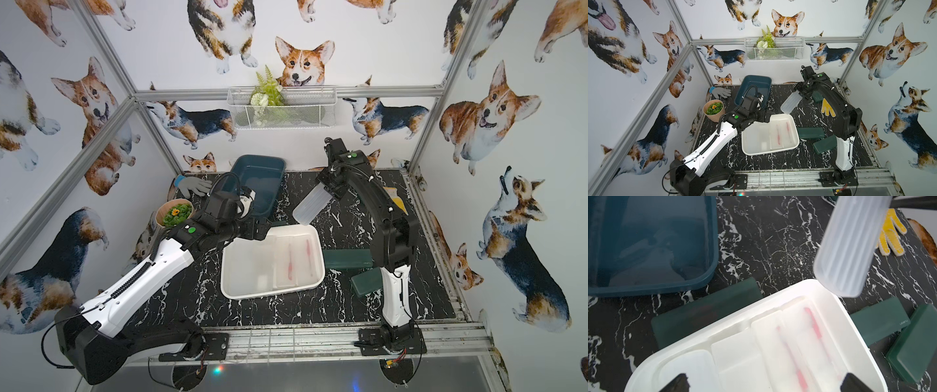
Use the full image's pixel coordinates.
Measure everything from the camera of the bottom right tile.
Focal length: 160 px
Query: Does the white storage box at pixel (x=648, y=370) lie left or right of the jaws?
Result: left
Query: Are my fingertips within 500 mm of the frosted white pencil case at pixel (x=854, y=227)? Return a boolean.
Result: true
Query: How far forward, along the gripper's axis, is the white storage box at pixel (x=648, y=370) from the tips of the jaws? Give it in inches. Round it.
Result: 3
